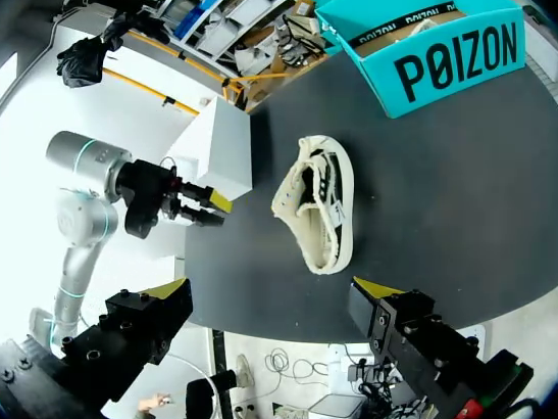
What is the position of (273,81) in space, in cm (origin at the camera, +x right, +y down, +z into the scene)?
(-4.2, -128.2, 188.9)

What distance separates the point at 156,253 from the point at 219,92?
1.758m

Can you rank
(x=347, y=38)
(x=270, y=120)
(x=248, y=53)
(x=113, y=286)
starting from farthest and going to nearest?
(x=248, y=53) > (x=113, y=286) > (x=270, y=120) > (x=347, y=38)

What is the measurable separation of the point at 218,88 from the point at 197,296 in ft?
7.158

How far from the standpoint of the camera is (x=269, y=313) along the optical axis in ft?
1.414

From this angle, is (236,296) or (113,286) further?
(113,286)

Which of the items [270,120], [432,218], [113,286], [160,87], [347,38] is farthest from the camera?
[160,87]

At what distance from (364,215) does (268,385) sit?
5.078ft

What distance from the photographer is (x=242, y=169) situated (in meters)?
0.567

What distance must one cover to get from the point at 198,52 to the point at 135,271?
214.7cm

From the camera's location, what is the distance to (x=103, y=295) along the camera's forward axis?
39.24 inches

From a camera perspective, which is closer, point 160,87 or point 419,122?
point 419,122

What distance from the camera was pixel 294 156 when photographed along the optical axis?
49.7 cm

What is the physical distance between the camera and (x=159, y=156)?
5.268 feet

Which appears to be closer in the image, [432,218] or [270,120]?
[432,218]

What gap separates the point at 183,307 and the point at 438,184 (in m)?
0.358

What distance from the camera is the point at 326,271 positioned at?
0.325m

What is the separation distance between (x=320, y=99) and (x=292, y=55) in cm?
148.7

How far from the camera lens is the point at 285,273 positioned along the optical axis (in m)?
0.433

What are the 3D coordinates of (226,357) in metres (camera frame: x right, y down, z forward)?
(-0.437, 1.276, 1.504)

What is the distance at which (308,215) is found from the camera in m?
0.372

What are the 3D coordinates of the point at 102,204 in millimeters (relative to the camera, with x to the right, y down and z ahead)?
(-342, -8, 315)

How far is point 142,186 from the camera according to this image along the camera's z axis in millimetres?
271
